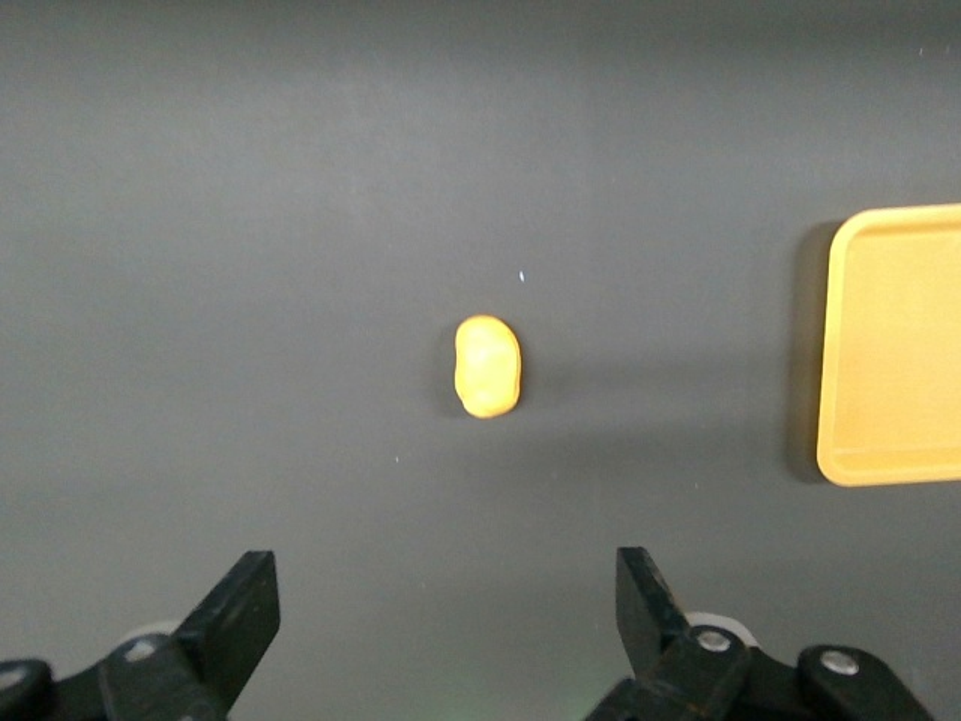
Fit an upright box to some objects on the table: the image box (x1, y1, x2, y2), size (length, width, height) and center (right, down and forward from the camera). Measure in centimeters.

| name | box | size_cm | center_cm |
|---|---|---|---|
| yellow oval object | [455, 315, 521, 419] | [8.9, 5.7, 4.4] | [0.6, 0.5, 52.9] |

